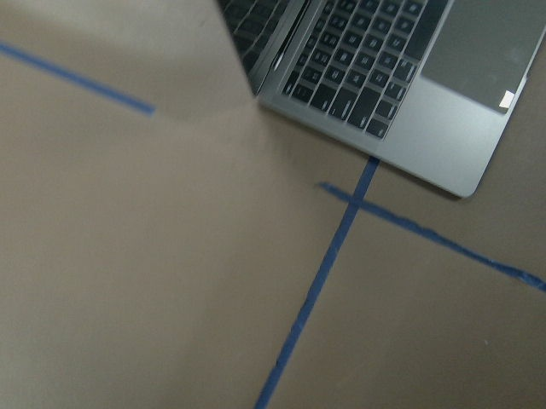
How far apart are the spot at (136,146) and the spot at (335,316) in real space, point to point? Answer in meters. Just the number.
0.243
Find the distance between the spot at (146,131) and the camera. Answer in meters. Just the number.
0.375
Tell me the distance between the camera and the spot at (68,21). Answer in meters. Just the number.
0.386
Kindly provide the distance between the spot at (121,82) and the spot at (68,21). Answer in meters. Just the number.
0.083
what depth is the spot at (136,146) at
Answer in meters. Just the number.
0.374
